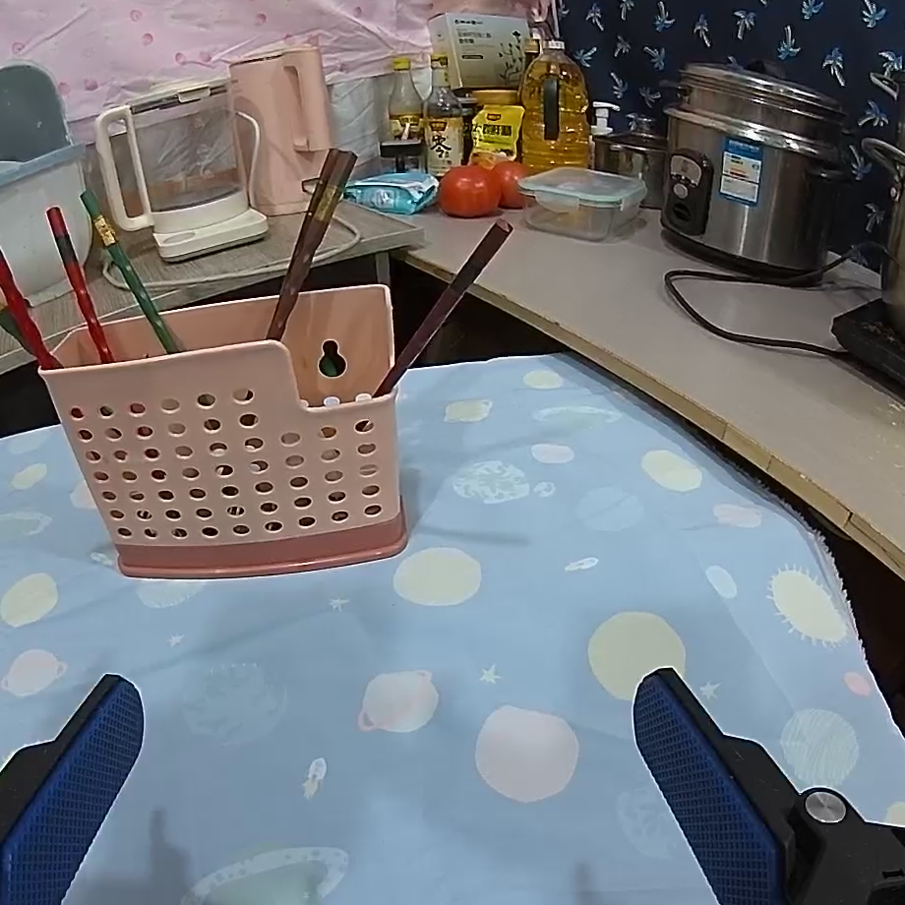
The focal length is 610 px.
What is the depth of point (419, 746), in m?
0.265
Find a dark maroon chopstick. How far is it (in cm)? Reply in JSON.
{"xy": [497, 234], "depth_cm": 22.4}
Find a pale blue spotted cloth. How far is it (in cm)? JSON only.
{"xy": [388, 877], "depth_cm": 21.8}
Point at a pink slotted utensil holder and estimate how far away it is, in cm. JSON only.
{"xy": [218, 465], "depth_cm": 31.2}
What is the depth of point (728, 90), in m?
0.497
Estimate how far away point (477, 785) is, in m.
0.247
